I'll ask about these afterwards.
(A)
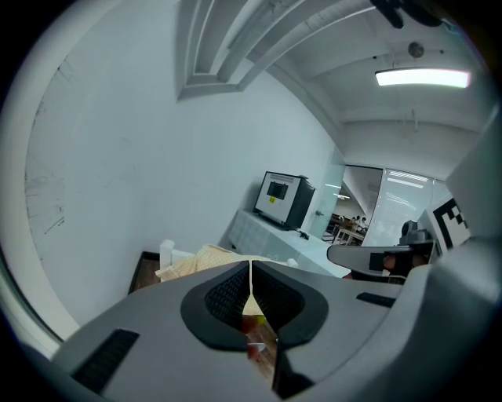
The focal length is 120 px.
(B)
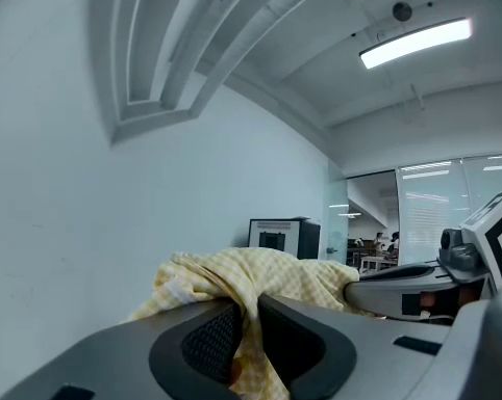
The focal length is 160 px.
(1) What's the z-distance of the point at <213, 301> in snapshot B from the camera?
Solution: roughly 9cm
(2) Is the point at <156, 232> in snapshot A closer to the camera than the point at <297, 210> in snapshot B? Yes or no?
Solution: yes
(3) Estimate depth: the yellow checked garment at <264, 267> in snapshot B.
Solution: roughly 12cm
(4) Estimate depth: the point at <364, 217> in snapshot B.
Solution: roughly 467cm
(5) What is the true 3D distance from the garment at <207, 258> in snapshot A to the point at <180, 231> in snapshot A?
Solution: roughly 106cm
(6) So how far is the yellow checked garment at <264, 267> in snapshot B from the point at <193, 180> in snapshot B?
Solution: roughly 112cm
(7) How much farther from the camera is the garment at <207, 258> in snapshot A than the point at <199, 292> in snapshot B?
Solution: 15cm
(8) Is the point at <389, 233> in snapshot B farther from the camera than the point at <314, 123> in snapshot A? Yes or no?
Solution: yes
